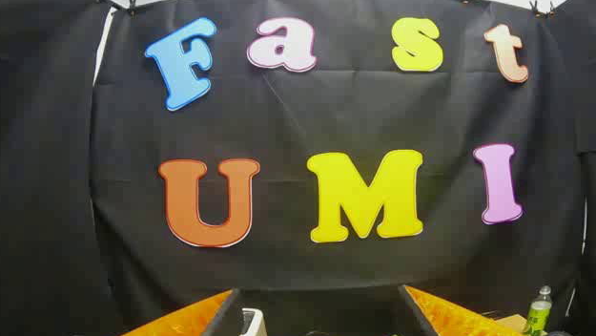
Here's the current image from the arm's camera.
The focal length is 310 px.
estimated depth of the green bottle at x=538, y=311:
18.9 inches
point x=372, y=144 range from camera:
33.3 inches
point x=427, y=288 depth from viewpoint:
31.4 inches
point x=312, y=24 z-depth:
34.5 inches
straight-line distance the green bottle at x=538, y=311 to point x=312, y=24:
44.5 inches
